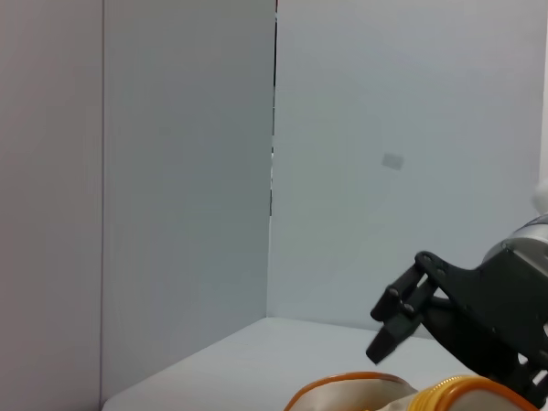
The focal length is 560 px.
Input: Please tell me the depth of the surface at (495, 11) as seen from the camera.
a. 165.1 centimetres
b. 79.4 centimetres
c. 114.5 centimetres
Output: b
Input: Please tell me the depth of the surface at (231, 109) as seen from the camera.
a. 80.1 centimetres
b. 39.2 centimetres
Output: a
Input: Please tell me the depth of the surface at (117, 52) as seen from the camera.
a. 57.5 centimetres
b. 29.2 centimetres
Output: a
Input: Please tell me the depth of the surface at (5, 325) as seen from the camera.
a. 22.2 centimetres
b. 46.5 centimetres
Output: b
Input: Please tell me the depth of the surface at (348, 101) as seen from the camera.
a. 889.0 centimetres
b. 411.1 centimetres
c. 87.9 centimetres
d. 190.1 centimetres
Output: c
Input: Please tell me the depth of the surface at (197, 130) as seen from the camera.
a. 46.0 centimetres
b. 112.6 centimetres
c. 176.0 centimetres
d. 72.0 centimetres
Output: d
